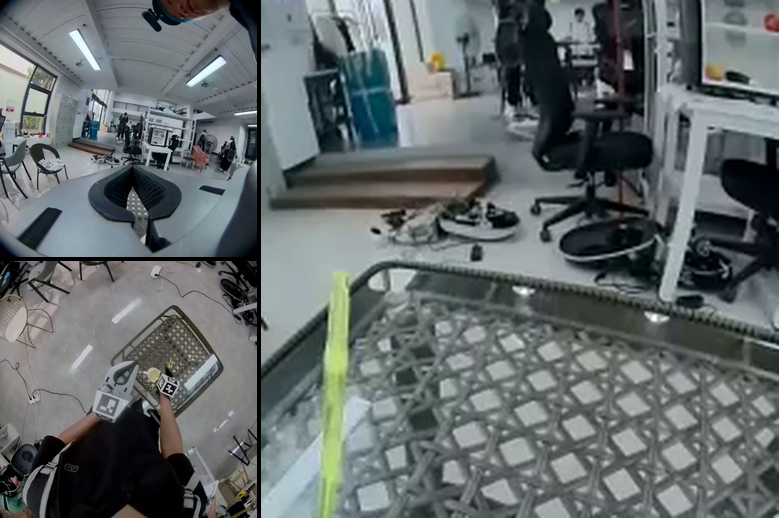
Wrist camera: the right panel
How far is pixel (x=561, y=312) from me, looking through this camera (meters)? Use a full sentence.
The camera sees pixel (x=561, y=312) at a depth of 0.454 meters.
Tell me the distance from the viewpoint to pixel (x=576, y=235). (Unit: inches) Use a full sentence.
From where the picture was taken, pixel (x=576, y=235) is about 78.1 inches away.
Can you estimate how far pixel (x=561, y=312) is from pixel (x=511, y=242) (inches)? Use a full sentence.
The Euclidean distance from pixel (x=511, y=242) to pixel (x=561, y=312) measures 64.7 inches.
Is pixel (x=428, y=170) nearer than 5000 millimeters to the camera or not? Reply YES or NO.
YES
